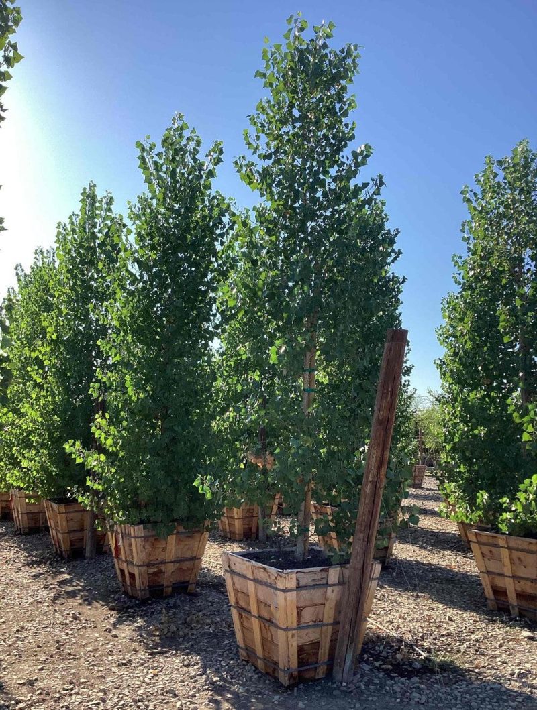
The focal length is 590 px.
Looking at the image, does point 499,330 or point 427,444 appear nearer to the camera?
point 499,330

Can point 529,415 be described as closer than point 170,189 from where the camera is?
Yes

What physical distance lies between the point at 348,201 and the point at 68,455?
257 inches

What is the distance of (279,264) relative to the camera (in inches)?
230

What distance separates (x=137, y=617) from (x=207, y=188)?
548cm

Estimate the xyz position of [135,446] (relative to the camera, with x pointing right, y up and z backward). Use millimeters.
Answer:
(-1651, -1137, -7402)

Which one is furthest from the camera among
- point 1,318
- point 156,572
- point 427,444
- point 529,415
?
point 427,444

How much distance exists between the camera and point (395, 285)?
10.0 m

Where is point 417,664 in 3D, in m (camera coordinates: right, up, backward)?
(1.36, -2.82, -5.41)

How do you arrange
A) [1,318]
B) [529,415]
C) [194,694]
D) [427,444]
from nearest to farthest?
[1,318], [194,694], [529,415], [427,444]

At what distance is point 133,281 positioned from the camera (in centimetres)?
773

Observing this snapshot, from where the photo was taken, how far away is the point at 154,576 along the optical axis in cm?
743

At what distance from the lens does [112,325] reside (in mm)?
9578

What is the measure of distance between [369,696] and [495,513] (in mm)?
3908

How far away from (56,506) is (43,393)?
74.3 inches

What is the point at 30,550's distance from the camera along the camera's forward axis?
35.8 feet

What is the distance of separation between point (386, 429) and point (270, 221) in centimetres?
235

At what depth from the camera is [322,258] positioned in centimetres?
579

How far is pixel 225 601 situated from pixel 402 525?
3108 mm

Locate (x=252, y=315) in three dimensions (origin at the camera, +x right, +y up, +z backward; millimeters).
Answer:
(-163, 392, -5875)

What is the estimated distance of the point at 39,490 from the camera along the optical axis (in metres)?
10.1

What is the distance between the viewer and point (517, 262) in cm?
835

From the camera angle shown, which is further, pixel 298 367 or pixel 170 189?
pixel 170 189
